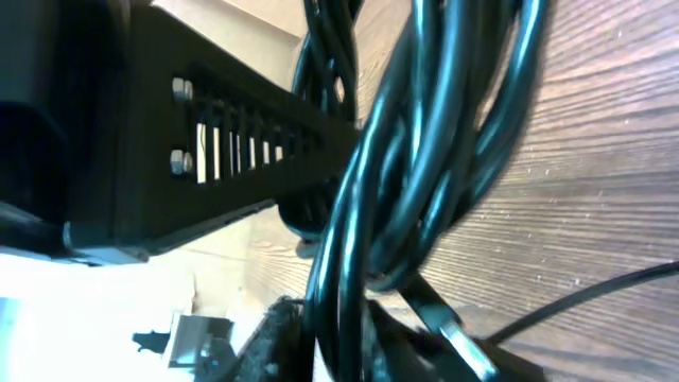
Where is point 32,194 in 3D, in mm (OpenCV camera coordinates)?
(-58, 1, 65)

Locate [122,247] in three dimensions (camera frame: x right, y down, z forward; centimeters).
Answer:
(-5.0, 1.4, 8.0)

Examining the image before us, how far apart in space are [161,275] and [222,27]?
642 millimetres

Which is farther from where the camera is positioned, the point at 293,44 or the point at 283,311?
the point at 293,44

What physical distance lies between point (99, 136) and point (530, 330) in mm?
237

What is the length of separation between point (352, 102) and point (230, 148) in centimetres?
5.1

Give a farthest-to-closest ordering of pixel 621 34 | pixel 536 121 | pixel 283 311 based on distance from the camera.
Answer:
pixel 536 121 → pixel 621 34 → pixel 283 311

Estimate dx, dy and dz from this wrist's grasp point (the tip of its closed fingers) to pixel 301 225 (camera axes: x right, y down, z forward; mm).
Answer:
(-12, -22, 25)

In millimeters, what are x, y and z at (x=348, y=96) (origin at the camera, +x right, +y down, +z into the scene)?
(5, -35, 128)

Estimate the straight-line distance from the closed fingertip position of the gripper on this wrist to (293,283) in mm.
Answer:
492

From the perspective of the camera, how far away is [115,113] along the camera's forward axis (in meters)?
0.079

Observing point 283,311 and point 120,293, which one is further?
point 120,293

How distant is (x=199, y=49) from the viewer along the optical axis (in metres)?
0.098

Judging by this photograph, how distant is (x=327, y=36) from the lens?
0.118m

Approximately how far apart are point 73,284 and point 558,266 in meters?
0.869

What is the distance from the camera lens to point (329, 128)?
123 mm

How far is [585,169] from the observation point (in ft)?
0.661

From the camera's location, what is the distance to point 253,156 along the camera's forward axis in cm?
10.7

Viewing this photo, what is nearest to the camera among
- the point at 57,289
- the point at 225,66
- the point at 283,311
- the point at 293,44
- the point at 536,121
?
the point at 283,311

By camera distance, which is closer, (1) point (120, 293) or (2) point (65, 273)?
(2) point (65, 273)

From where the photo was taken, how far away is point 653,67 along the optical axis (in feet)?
0.599

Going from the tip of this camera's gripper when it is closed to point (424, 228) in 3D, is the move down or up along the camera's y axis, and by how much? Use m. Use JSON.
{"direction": "up", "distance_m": 0.027}

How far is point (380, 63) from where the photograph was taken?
0.473 m

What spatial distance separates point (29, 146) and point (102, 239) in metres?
0.023

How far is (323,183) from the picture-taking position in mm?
121

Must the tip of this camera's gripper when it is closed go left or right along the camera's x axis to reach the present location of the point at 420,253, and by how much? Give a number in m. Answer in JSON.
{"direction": "right", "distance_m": 0.018}
